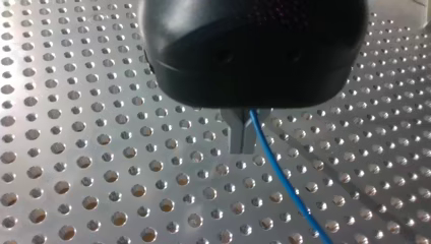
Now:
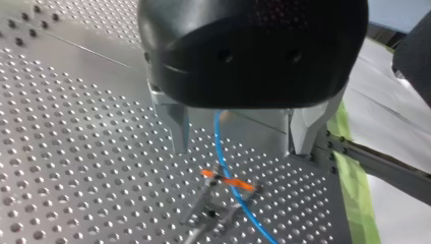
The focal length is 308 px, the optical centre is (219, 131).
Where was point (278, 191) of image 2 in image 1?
[406, 59]
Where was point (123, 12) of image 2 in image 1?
out of view
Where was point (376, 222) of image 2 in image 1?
out of view
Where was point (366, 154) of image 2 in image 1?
out of view
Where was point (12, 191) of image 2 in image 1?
[101, 10]
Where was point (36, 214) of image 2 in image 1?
[121, 31]
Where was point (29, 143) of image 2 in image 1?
out of view
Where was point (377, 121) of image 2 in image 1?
out of view
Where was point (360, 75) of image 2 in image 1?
out of view
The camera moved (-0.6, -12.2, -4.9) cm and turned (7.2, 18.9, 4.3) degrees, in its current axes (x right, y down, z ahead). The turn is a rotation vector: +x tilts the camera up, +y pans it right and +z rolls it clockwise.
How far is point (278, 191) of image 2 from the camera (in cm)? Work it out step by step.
Same point in image 1: (406, 59)
Lens distortion: small
With the camera's turn undone = (406, 59) rotated by (-7.2, -18.9, -4.3) degrees = (281, 97)
Parallax in y = 97 − 191 = -94 px
Pixels from centre = 97 − 131 = -34 px
Depth = (focal length × move down − pixels from centre × move ahead) ÷ parallax = (308 × (-12.2) − (-34) × (-4.9)) ÷ (-94) = (-3757.6 − 166.6) ÷ (-94) = -3924.2 ÷ (-94) = 41.7 cm
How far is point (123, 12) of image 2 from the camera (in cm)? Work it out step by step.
Same point in image 1: out of view, so can't triangulate
Depth ≈ 58.0 cm
